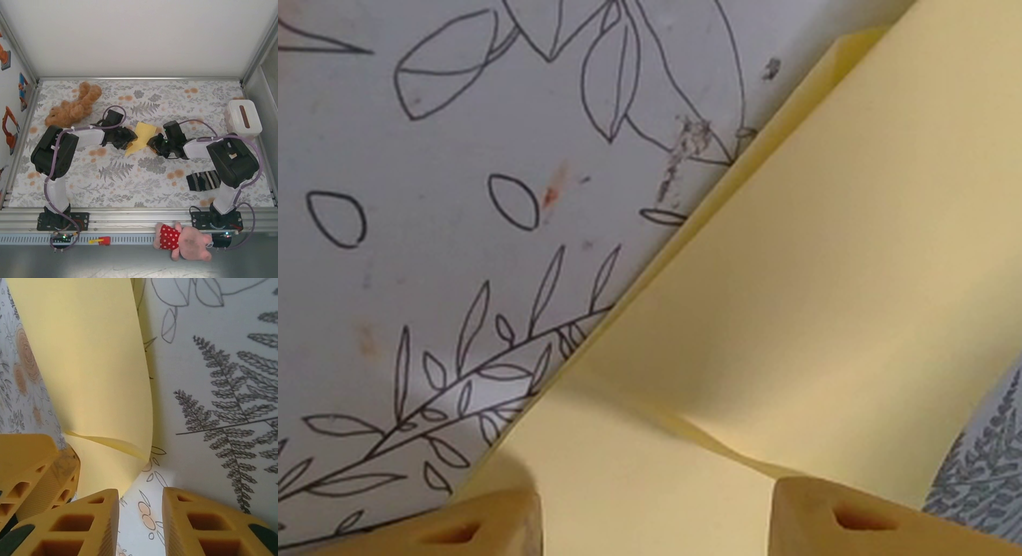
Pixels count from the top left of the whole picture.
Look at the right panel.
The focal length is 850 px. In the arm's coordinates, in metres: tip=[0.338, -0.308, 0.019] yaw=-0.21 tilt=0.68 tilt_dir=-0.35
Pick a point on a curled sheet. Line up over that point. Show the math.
Curled sheet: pixel (990, 186)
Spot straight below the gripper: (615, 486)
Gap right in the image ≈ 0.067 m
Gap up in the image ≈ 0.016 m
Image right, in the arm's axes = (cos(yaw), sin(yaw)) = (cos(-0.21), sin(-0.21)) = (0.978, -0.208)
Image up, in the arm's axes = (-sin(yaw), cos(yaw)) = (0.208, 0.978)
Move = gap right * image right + gap up * image up = 0.067 * (0.978, -0.208) + 0.016 * (0.208, 0.978) = (0.069, 0.002) m
Target = tip + move = (0.338, -0.308) + (0.069, 0.002) = (0.407, -0.306) m
Length of the move = sqrt(0.069^2 + 0.002^2) = 0.069 m
Lined up to begin with (within 0.02 m)? 0.069 >= 0.02, so no
